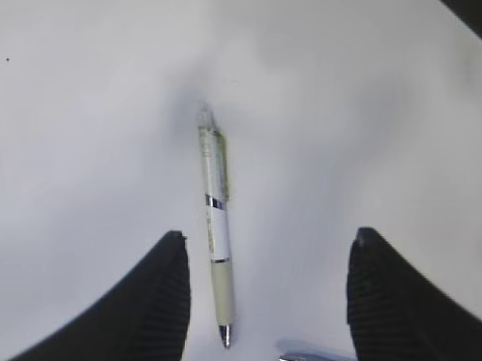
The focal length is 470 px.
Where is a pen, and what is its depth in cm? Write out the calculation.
Pixel: (212, 141)
Endpoints: (208, 107), (229, 346)
Size in pixels = sqrt((229 - 208)**2 + (346 - 107)**2) = 240 px
Physical size ~ 15.1 cm
Depth = focal length * physical size / size in pixels = 470 * 15.1 / 240 = 29.6 cm
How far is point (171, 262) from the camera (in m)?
0.098
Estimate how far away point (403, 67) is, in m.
0.304
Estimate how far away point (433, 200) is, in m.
0.300
